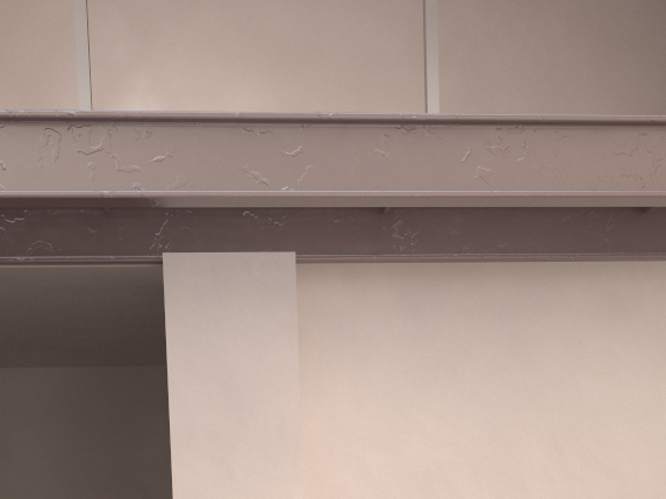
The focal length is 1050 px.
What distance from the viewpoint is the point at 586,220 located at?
3665 millimetres

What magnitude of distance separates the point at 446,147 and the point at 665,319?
1195 millimetres

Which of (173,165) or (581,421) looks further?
(581,421)

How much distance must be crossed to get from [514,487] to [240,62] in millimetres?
2860

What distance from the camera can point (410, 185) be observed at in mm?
2880

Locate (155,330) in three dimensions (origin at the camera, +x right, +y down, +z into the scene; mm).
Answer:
(-768, 337, 4667)

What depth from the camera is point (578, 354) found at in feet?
11.8

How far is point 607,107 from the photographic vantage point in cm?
577

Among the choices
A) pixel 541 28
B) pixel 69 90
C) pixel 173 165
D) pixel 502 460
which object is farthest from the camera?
pixel 541 28

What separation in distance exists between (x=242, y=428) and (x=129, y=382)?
8.77 feet

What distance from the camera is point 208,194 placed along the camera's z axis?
2.78 metres

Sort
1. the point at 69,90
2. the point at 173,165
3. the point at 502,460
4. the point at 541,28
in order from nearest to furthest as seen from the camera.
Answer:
the point at 173,165, the point at 502,460, the point at 69,90, the point at 541,28

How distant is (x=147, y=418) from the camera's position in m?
5.71

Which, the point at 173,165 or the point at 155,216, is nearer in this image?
the point at 173,165

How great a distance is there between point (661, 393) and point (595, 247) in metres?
0.53

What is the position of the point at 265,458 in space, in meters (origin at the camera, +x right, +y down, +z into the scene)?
(-0.20, 0.61, 3.19)

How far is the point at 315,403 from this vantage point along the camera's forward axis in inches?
135

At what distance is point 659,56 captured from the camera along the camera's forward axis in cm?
586

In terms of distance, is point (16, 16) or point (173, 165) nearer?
point (173, 165)

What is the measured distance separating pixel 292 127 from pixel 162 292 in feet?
3.92

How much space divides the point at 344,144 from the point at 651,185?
2.67 feet

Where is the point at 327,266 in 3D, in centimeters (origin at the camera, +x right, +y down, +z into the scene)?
(-2, 6, 354)

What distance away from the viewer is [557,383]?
355 cm
